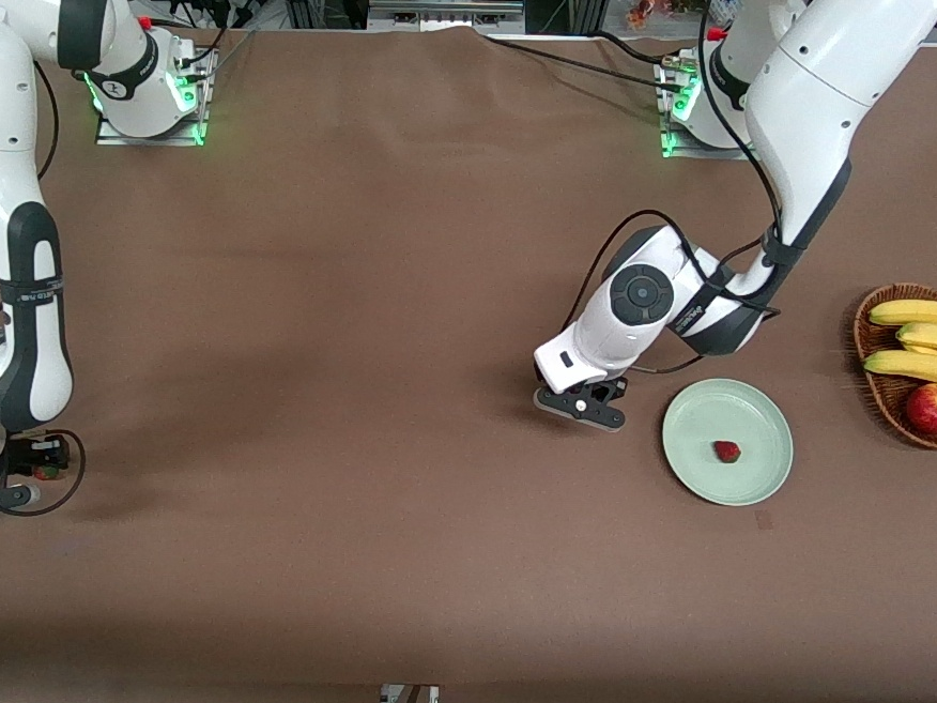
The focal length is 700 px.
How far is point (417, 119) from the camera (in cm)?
125.4
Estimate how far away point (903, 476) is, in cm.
106.0
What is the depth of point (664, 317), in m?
0.748
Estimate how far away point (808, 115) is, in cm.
65.4
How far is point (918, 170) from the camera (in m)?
1.235
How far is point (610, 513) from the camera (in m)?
1.047
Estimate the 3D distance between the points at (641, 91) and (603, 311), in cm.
73.0
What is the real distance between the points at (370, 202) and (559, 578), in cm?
69.4
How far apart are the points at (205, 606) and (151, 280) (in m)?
0.538
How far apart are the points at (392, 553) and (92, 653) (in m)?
0.439
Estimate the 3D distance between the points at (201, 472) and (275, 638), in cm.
27.0
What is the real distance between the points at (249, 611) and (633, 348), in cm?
64.3
